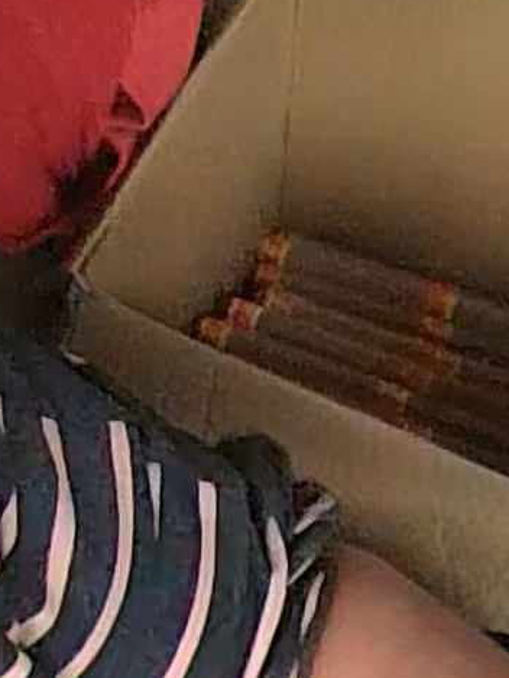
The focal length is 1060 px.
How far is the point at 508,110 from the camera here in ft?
2.509

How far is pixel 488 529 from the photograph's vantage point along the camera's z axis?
514mm

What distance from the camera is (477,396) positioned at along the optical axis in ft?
2.686

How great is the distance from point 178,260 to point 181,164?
0.315 ft

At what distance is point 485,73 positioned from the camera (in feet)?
2.446

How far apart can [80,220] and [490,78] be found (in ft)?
1.056

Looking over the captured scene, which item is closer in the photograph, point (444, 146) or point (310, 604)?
point (310, 604)

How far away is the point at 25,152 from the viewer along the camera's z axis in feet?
1.918

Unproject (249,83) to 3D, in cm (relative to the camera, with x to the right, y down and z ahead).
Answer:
(-0.4, -20.0, 82.8)

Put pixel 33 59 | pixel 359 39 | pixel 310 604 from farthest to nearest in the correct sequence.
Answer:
1. pixel 359 39
2. pixel 33 59
3. pixel 310 604

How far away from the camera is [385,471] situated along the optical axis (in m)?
0.520

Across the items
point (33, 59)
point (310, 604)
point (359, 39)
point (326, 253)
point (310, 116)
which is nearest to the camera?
point (310, 604)

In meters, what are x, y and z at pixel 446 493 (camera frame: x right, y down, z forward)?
(0.092, 0.074, 0.514)

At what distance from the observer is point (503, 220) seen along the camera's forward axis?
2.759ft

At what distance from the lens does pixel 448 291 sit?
899 mm

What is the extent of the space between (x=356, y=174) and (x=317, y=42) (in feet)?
0.414

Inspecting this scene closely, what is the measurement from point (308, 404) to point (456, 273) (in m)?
0.406

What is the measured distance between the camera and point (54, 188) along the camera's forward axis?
597 mm

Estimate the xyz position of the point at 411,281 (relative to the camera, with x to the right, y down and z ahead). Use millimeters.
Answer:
(132, -49, 904)

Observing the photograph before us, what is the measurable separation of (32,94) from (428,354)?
1.294 ft

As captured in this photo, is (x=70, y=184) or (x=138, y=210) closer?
(x=70, y=184)

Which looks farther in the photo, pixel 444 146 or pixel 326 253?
pixel 326 253

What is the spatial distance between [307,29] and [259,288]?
0.843ft
